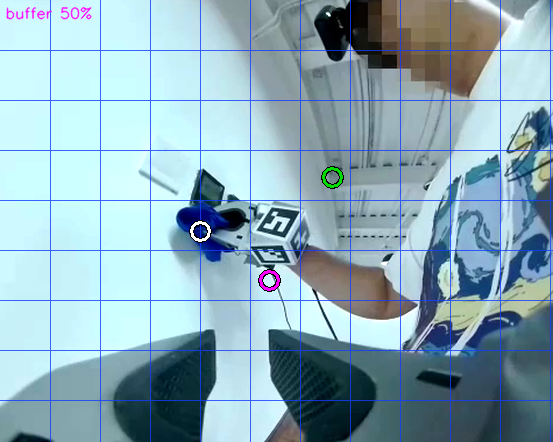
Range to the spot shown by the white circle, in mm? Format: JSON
{"result_mm": 293}
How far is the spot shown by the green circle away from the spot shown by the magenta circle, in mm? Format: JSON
{"result_mm": 2520}
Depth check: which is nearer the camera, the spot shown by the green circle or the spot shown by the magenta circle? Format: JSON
{"result": "spot shown by the magenta circle"}
